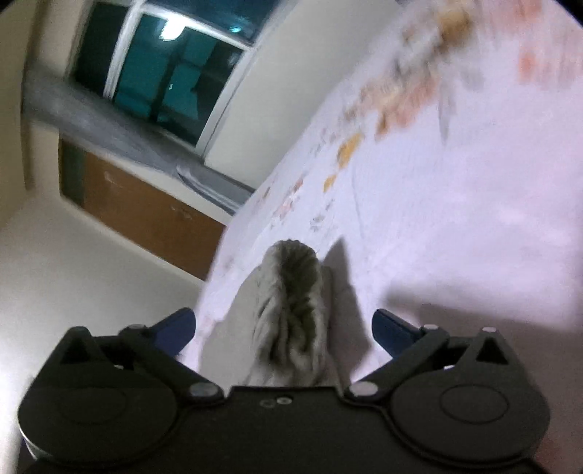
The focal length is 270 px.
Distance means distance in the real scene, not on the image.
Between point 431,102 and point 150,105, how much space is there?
6.366ft

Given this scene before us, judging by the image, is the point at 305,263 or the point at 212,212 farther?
the point at 212,212

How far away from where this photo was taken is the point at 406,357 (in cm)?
7.0

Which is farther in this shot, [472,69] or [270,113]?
[270,113]

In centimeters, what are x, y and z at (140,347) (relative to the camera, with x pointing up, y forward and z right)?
(-3.1, 7.3, -4.5)

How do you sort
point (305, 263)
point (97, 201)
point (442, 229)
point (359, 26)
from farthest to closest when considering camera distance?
point (97, 201), point (359, 26), point (305, 263), point (442, 229)

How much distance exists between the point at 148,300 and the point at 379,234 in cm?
255.9

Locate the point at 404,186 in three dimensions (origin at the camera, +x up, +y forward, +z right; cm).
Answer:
(6.0, 24.2, 11.7)

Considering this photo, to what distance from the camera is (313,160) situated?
1.989 feet

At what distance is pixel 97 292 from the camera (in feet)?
6.83

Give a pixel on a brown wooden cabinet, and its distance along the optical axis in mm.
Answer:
[139, 204], 2105 mm

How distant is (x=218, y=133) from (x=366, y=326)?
68.00 inches

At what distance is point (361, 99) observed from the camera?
1.640 ft

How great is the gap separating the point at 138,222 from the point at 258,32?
74.62 inches

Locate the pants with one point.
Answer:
(294, 292)

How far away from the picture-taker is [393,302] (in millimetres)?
188

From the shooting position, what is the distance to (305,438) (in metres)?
0.04

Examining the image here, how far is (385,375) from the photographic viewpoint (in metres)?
0.06

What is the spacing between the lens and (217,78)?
1.42m
